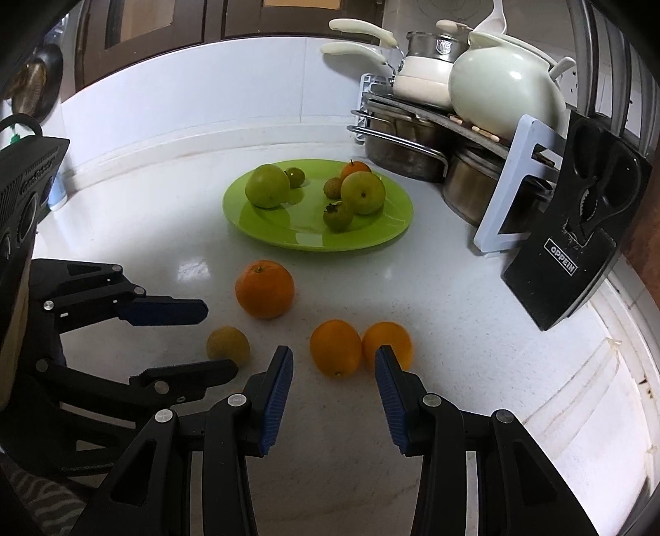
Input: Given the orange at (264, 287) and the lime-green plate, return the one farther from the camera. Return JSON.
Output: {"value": "lime-green plate"}
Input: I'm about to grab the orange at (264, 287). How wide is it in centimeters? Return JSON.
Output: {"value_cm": 4.0}
